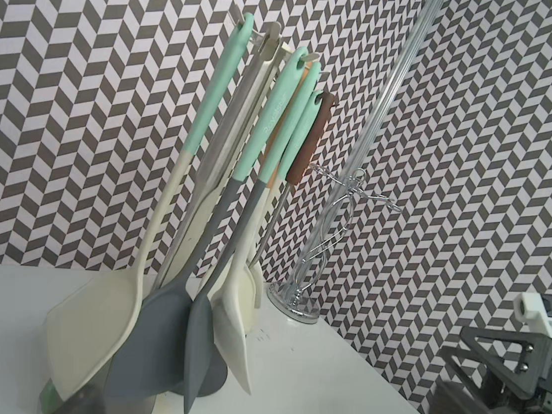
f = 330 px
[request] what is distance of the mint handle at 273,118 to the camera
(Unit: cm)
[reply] 28.2
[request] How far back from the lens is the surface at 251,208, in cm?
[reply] 32.5
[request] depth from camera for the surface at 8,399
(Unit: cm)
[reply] 32.2
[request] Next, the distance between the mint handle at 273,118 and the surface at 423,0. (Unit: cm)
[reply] 85.0
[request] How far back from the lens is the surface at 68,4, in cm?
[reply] 41.7
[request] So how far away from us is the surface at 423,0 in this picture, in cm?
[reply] 90.1
